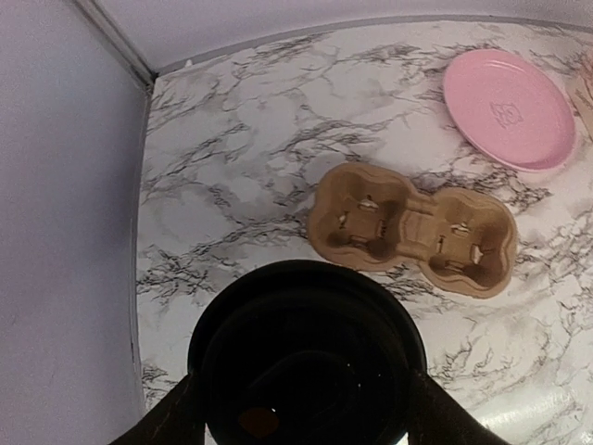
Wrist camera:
the surface at (372, 73) camera depth: 0.391 meters
the surface at (110, 331) distance from viewpoint: 0.352 meters
depth at the surface at (52, 310): 0.270 meters
nearer the camera, the surface at (370, 14) or the surface at (440, 209): the surface at (440, 209)
